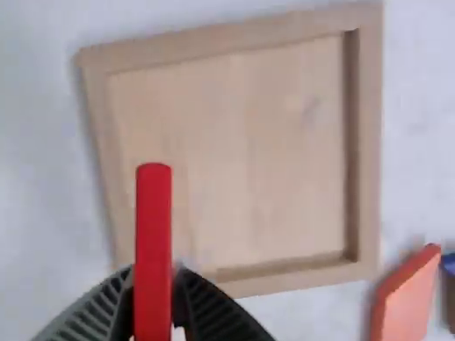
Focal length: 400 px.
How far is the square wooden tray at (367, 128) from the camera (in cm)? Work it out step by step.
Real size ≈ 12.7 cm
Edge pixels: (227, 24), (263, 293)
Size in the image = √((263 - 227)² + (293 - 24)²) = 271 px
Distance = focal length · real size / size in the image = 400 · 12.7 / 271 = 18.7 cm
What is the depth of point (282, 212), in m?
0.187
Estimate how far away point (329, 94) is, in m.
0.170
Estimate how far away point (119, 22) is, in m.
0.158
